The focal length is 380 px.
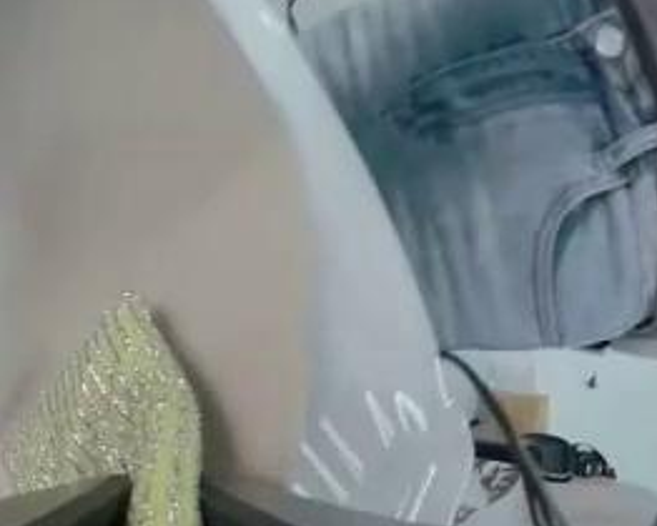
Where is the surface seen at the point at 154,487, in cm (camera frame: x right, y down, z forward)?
(-3.9, 5.7, 7.7)

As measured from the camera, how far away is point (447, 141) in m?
0.315

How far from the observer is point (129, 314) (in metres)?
0.119

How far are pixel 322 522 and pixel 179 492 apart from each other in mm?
36

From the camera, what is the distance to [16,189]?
122 millimetres

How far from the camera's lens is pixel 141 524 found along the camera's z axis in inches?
2.73

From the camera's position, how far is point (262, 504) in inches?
3.17

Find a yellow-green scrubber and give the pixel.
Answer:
(116, 422)

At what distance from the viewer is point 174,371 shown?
0.354 ft

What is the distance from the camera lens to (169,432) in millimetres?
91

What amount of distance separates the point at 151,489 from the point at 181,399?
3.0 cm

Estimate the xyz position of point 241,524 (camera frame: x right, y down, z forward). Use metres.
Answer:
(-0.014, 0.056, 0.070)

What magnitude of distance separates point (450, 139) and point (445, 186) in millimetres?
37

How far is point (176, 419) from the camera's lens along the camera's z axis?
0.312 feet
